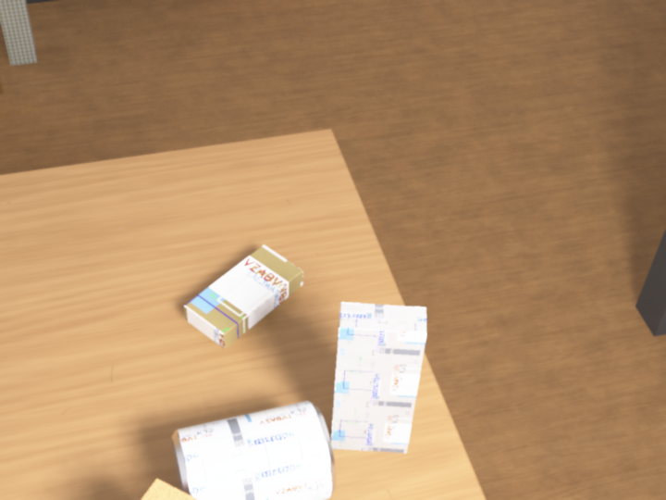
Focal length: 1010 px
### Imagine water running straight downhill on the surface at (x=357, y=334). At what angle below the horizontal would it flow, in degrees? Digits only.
90

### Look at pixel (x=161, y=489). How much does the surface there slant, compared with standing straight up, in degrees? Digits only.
90

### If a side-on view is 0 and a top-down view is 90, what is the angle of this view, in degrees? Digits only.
46

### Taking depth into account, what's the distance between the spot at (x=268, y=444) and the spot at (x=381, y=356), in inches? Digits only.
4.0

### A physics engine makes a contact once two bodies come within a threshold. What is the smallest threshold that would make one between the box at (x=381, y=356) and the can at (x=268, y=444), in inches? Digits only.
0.5

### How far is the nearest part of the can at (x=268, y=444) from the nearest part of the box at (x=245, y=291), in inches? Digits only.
4.1

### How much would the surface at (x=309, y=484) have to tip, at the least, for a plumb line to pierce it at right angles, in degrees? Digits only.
71

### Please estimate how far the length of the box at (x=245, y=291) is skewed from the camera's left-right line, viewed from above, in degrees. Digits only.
50

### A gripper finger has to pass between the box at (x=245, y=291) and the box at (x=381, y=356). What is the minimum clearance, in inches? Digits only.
4.7

